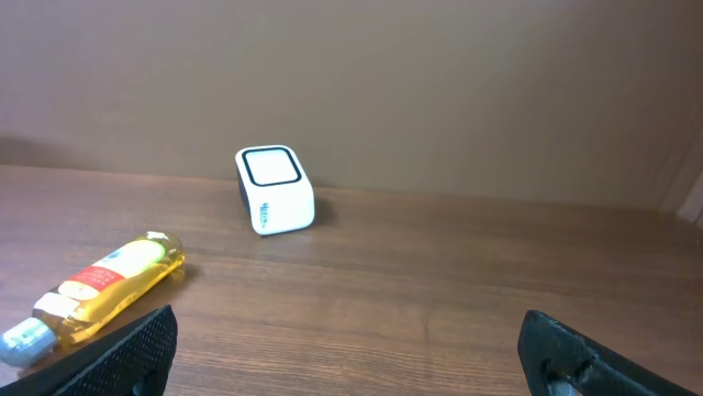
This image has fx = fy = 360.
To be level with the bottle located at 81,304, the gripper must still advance 162 millimeters.
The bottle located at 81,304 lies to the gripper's left.
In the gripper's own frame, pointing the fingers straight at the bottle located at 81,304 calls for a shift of 228 millimeters left and 137 millimeters down.
